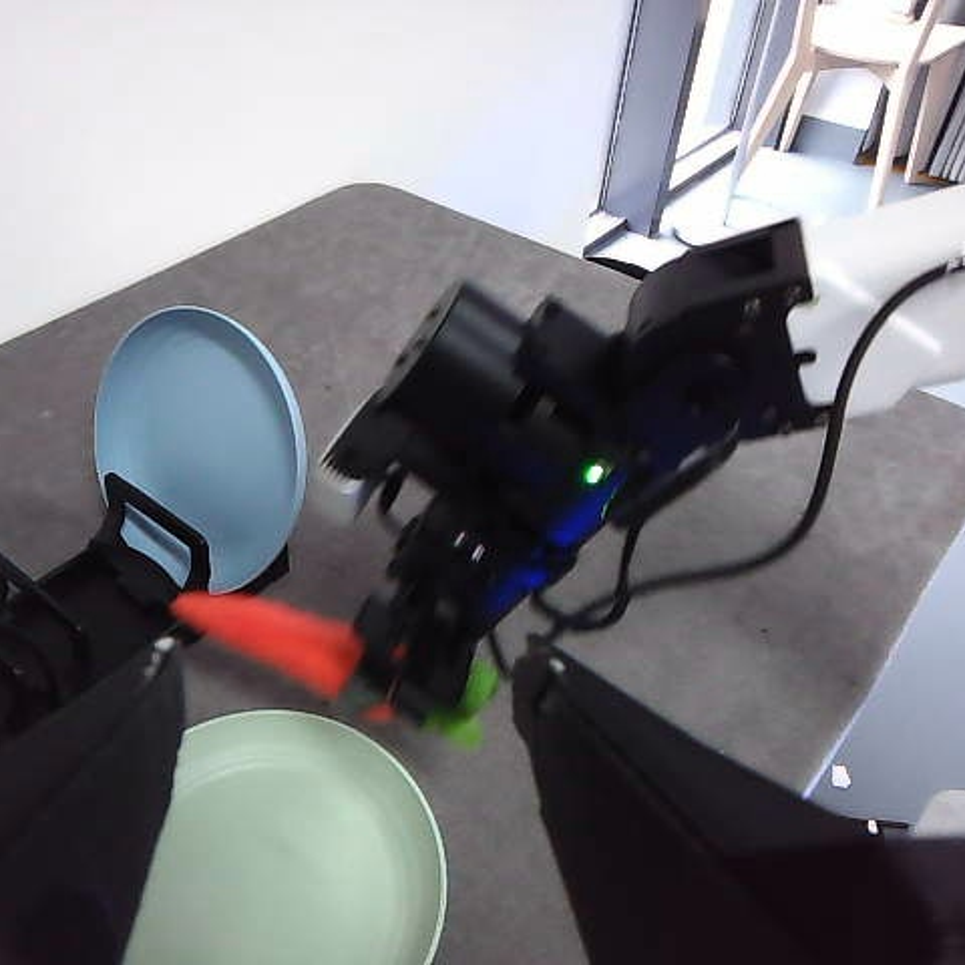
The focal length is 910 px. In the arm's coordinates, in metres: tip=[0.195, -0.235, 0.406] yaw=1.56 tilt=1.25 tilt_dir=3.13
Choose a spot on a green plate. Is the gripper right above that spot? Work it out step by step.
Green plate: at (296, 853)
Where the gripper would land: below the image
Offset right in the image ≈ -0.032 m
Offset up in the image ≈ 0.188 m
Image right, in the arm's axes = (cos(yaw), sin(yaw)) = (cos(1.56), sin(1.56)) = (0.011, 1.000)
Image up, in the arm's axes = (-sin(yaw), cos(yaw)) = (-1.000, 0.011)
Move = offset right * image right + offset up * image up = -0.032 * (0.011, 1.000) + 0.188 * (-1.000, 0.011) = (-0.188, -0.030) m
Goal = tip + move = (0.195, -0.235) + (-0.188, -0.030) = (0.007, -0.265) m
Distance to move = sqrt((-0.188)^2 + (-0.030)^2) = 0.190 m
Lined up (within 0.02 m)? 0.190 >= 0.02, so no
